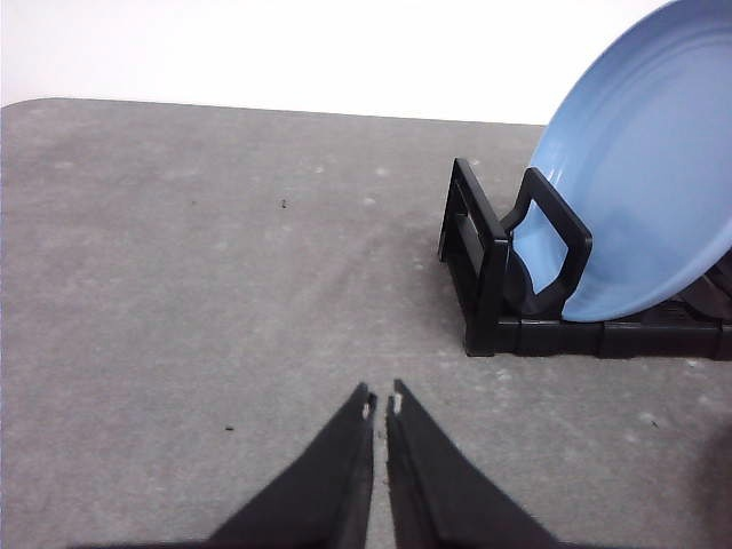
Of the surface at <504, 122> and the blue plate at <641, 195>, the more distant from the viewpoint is the surface at <504, 122>.
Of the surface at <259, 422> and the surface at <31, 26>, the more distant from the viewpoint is the surface at <31, 26>.
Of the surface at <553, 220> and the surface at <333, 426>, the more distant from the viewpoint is the surface at <553, 220>.
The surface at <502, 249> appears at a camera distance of 274 mm.
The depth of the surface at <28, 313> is 313 mm.
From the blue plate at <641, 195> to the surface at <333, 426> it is 278 mm.
